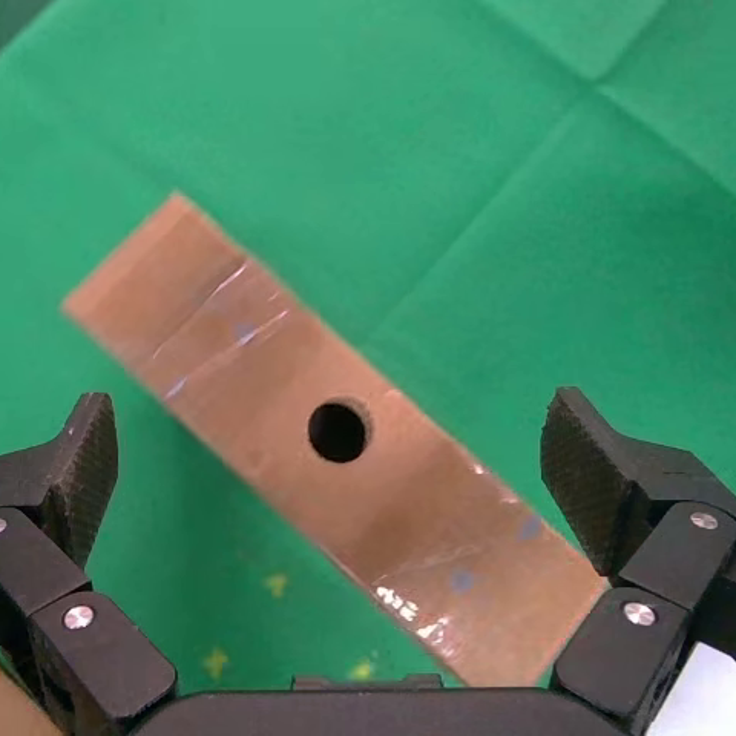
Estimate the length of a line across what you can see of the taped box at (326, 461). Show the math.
True size ≈ 5.1 cm
Endpoints: (279, 513), (394, 388)
Apparent size = sqrt((394 - 279)^2 + (513 - 388)^2) = 170 px
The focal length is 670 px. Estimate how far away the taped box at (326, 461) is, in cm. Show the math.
Depth = focal length * true size / apparent size = 670 * 5.1 / 170 = 20.1 cm
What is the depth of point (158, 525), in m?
0.433
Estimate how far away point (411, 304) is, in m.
0.459
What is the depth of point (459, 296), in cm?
46.2
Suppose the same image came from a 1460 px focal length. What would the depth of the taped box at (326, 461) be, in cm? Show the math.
Depth = focal length * true size / apparent size = 1460 * 5.1 / 170 = 43.8 cm
